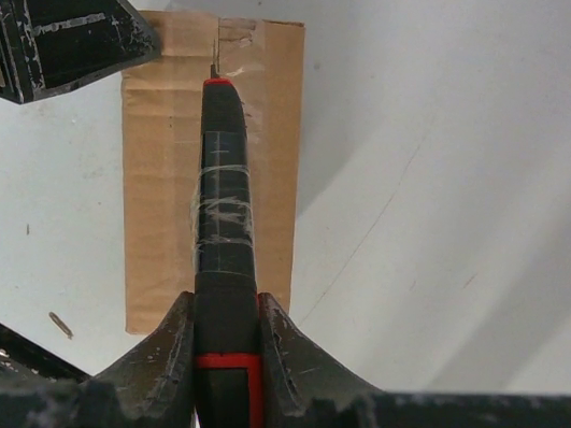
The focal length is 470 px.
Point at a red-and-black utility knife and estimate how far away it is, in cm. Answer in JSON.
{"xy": [228, 342], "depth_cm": 11.3}
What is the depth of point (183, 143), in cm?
24.6
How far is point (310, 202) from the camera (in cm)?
39.4
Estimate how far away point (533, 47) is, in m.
0.386
